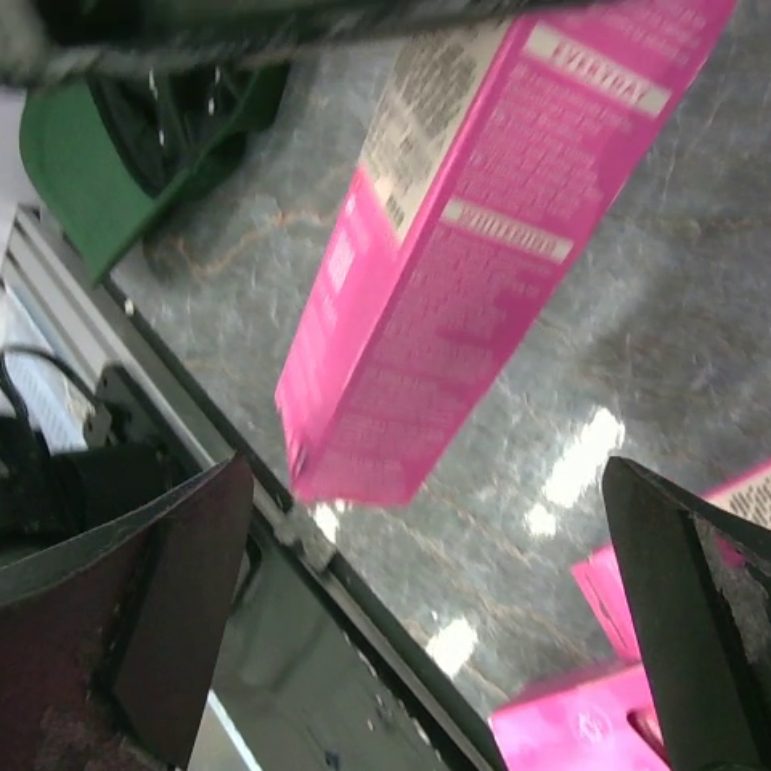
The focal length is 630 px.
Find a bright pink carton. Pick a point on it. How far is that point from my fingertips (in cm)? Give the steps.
Where the fingertips would meet: pixel (427, 474), depth: about 14.9 cm
Bright pink carton: pixel (511, 129), depth: about 10.3 cm
Ahead = object depth - fingertip depth = 10.3 - 14.9 = -4.6 cm
Right of the fingertips: about 1.4 cm
Down from the fingertips: about -6.3 cm
Straight-line distance = sqrt(ahead^2 + right^2 + down^2) = sqrt((-4.6)^2 + 1.4^2 + (-6.3)^2) = 7.9 cm
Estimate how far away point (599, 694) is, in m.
0.212
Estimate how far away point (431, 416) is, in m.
0.148
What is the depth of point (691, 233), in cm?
22.3
